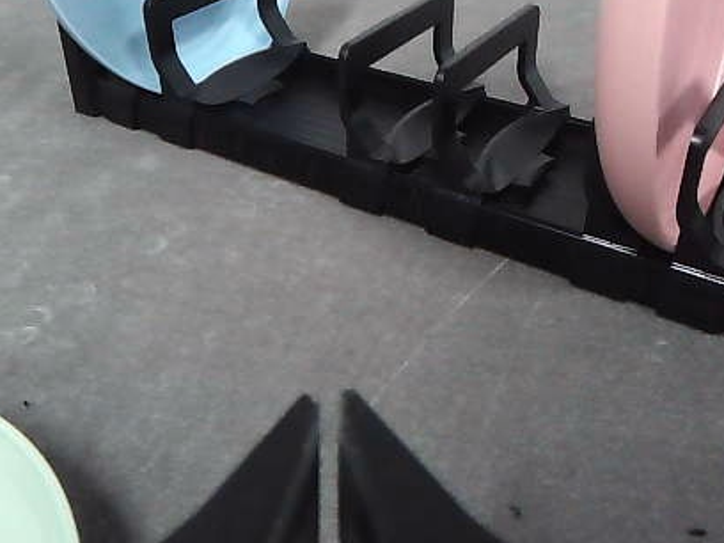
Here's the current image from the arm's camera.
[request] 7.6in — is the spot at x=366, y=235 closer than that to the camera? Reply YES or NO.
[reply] NO
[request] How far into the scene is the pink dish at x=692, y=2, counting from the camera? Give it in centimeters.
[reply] 35.6cm
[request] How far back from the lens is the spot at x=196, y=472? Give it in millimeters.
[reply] 261mm
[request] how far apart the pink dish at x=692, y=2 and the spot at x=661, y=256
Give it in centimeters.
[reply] 12.2cm
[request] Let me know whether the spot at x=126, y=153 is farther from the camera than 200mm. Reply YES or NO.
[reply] YES
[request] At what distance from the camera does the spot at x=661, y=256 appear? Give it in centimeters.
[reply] 31.9cm
